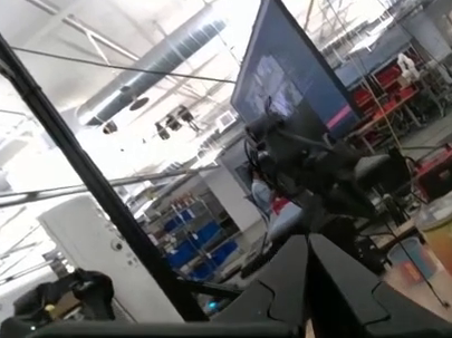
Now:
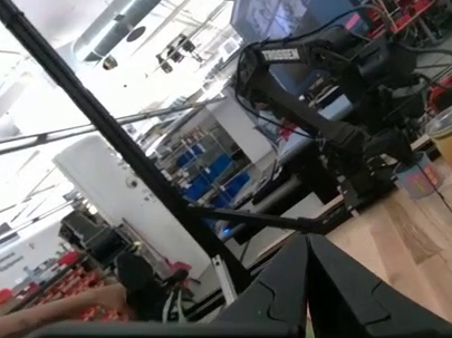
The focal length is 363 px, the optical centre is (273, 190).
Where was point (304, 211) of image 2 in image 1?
hidden
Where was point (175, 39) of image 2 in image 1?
[175, 109]
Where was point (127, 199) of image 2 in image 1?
[110, 261]
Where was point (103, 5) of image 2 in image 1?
[110, 76]
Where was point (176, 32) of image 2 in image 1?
[177, 103]
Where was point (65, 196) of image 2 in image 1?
[44, 256]
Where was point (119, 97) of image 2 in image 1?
[115, 160]
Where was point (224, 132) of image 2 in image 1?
[215, 198]
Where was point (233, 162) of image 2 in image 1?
[222, 229]
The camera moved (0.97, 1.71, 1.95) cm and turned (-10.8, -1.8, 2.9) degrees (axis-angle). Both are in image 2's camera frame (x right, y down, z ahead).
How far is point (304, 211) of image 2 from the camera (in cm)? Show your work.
In image 1: hidden, so can't triangulate
Depth by eye ~ 110.6 cm
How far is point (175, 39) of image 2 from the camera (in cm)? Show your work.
In image 1: (175, 109)
Lens distortion: small
With the camera's turn undone = (175, 109) rotated by (10.8, 1.8, -2.9) degrees = (176, 39)
Disparity in x = 176 - 175 = 1 px, too small to triangulate
Depth by eye ~ 493.0 cm
